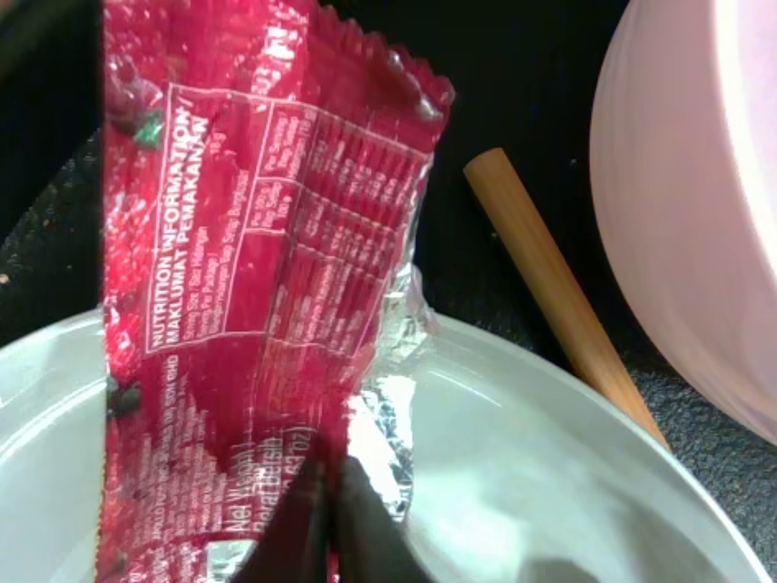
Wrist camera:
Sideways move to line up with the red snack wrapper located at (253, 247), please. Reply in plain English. The left/right displacement of the red snack wrapper located at (253, 247) relative to the tool tip is 1.1 centimeters to the left.
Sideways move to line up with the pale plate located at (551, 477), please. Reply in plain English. The left/right displacement of the pale plate located at (551, 477) relative to the tool tip is 4.3 centimeters to the right.
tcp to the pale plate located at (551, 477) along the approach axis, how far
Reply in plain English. Counting only the direction the gripper points, the pale plate located at (551, 477) is ahead of the jaw tips by 0.7 centimeters.
